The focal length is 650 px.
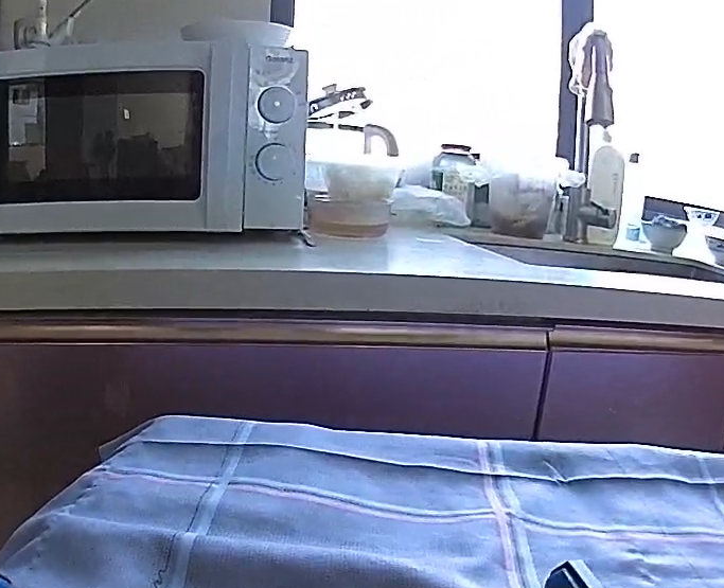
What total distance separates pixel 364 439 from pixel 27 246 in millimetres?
542

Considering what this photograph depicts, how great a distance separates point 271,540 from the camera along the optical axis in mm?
308

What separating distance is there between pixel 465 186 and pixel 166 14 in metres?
0.650

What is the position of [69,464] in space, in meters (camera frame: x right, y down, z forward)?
(-0.307, 0.175, 0.621)

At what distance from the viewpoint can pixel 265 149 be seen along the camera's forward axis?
0.815m

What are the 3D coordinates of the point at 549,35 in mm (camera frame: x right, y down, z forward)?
(439, -600, 1381)

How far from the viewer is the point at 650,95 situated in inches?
58.59

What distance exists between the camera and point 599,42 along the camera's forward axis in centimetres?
102.6

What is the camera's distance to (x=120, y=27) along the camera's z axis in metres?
1.064

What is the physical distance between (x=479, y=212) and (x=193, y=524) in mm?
1046

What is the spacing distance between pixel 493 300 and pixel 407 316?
0.096m

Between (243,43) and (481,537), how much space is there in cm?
64.7

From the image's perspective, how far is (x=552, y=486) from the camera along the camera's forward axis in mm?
401

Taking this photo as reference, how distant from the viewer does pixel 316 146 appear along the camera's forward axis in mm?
1144

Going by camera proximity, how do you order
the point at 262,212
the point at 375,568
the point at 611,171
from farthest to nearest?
the point at 611,171 > the point at 262,212 > the point at 375,568

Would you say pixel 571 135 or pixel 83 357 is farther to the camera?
pixel 571 135

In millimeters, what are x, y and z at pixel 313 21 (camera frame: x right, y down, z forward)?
(-85, -560, 1253)

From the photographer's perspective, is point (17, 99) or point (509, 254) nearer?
point (17, 99)

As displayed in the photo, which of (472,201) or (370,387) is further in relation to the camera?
(472,201)

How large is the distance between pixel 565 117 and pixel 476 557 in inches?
50.66

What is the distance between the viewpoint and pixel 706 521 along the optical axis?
366 mm

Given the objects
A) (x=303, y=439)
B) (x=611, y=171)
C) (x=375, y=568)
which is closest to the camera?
(x=375, y=568)

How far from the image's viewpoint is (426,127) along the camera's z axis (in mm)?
1337
